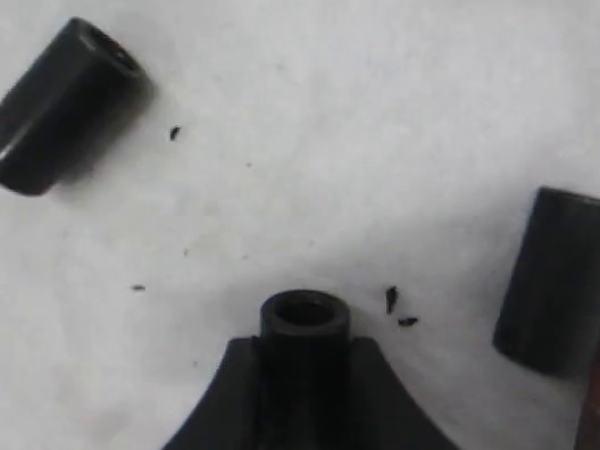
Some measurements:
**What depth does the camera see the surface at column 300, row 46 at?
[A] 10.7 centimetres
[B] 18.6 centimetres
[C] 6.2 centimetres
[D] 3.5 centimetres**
A

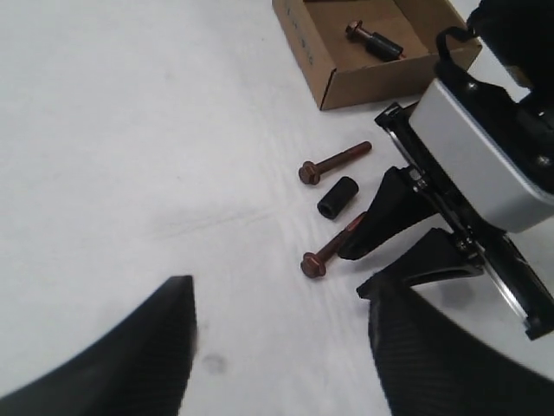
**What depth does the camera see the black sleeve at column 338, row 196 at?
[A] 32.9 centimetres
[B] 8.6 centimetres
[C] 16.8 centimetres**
A

